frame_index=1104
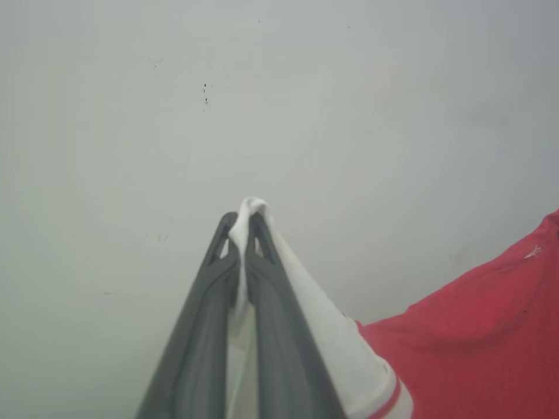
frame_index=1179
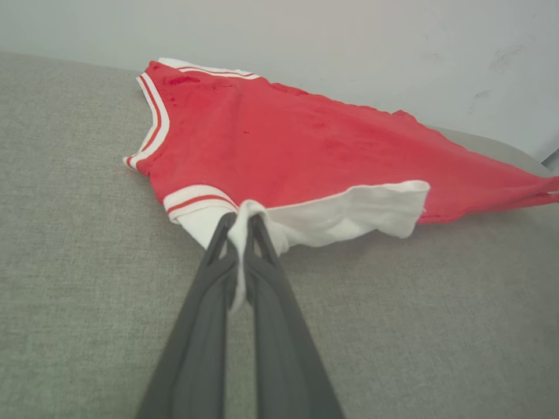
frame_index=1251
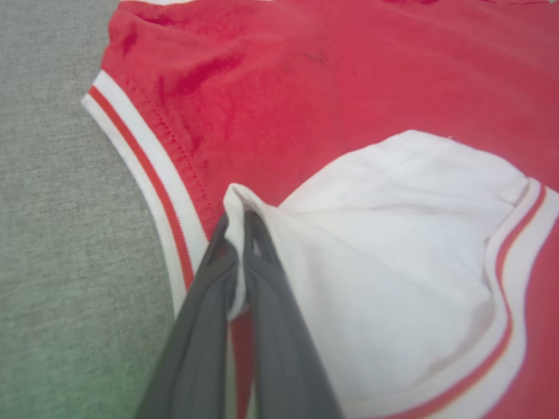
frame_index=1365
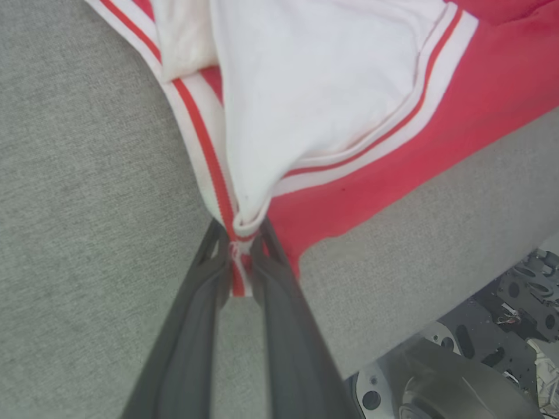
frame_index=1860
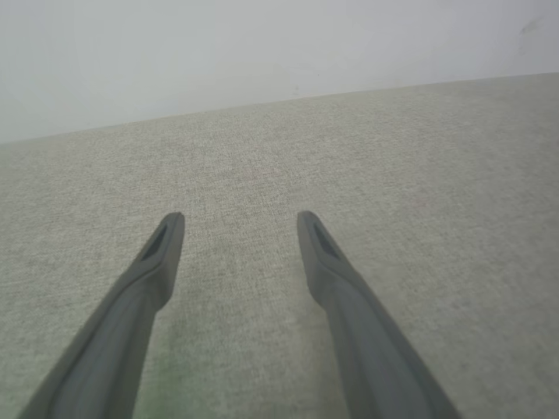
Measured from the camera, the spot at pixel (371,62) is 0.518 m away.
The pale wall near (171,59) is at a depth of 0.421 m.
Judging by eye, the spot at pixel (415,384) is 0.055 m from the camera.
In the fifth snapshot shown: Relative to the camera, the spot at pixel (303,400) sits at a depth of 0.095 m.
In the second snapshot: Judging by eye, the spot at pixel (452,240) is 0.282 m from the camera.
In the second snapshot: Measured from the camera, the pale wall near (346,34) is 0.544 m away.
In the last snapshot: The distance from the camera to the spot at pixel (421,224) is 0.153 m.
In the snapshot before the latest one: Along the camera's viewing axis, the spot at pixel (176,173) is 0.141 m out.
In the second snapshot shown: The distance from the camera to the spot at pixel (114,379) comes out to 0.131 m.
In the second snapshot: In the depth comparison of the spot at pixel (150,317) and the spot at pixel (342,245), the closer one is the spot at pixel (150,317).
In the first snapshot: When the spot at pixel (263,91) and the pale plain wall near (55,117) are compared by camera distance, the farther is the spot at pixel (263,91).
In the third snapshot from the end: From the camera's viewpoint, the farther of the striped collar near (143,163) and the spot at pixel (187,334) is the striped collar near (143,163).
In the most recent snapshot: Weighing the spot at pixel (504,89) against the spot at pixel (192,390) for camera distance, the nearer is the spot at pixel (192,390).
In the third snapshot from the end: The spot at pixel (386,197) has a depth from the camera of 0.123 m.
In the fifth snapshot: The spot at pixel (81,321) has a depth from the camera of 0.110 m.
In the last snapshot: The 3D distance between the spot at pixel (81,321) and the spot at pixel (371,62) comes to 0.572 m.
